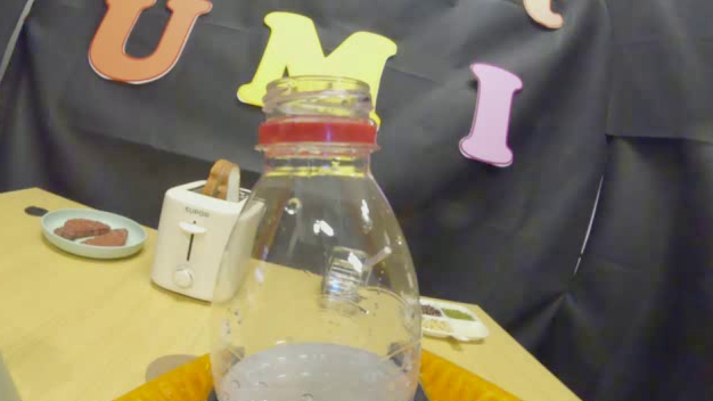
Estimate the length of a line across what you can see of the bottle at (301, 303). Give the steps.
True span ≈ 5.5 cm
Edges: (216, 303), (418, 303)
Span in pixels = 418 - 216 = 202 px
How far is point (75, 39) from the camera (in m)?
0.791
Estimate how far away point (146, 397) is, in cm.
9.3
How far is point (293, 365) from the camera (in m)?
0.085
